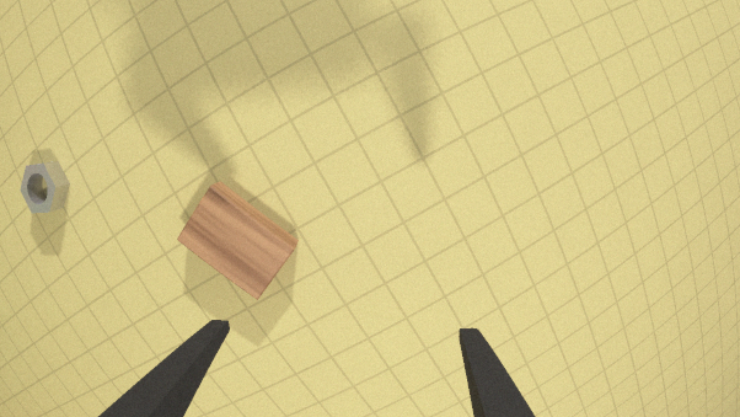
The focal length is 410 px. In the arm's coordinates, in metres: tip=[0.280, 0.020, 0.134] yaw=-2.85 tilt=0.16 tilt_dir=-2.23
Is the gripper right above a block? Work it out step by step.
Block: pixel (237, 240)
Where the gripper would land: (340, 251)
Error right in the image ≈ -0.058 m
Error up in the image ≈ 0.013 m
Image right, in the arm's axes = (cos(yaw), sin(yaw)) = (cos(-2.85), sin(-2.85)) = (-0.958, -0.287)
Image up, in the arm's axes = (-sin(yaw), cos(yaw)) = (0.287, -0.958)
Move = error right · image right + error up · image up = -0.058 · (-0.958, -0.287) + 0.013 · (0.287, -0.958) = (0.059, 0.004) m
Goal = tip + move = (0.280, 0.020) + (0.059, 0.004) = (0.339, 0.024) m
Length of the move = √(0.059² + 0.004²) = 0.059 m
Lined up (within 0.02 m)? 0.059 ≥ 0.02, so no
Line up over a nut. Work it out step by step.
Nut: pixel (36, 187)
Where the gripper would land: (340, 251)
Error right in the image ≈ -0.216 m
Error up in the image ≈ 0.044 m
Image right, in the arm's axes = (cos(yaw), sin(yaw)) = (cos(-2.85), sin(-2.85)) = (-0.958, -0.287)
Image up, in the arm's axes = (-sin(yaw), cos(yaw)) = (0.287, -0.958)
Move = error right · image right + error up · image up = -0.216 · (-0.958, -0.287) + 0.044 · (0.287, -0.958) = (0.220, 0.020) m
Goal = tip + move = (0.280, 0.020) + (0.220, 0.020) = (0.500, 0.040) m
Length of the move = √(0.220² + 0.020²) = 0.221 m
Already lined up (within 0.02 m)? 0.221 ≥ 0.02, so no
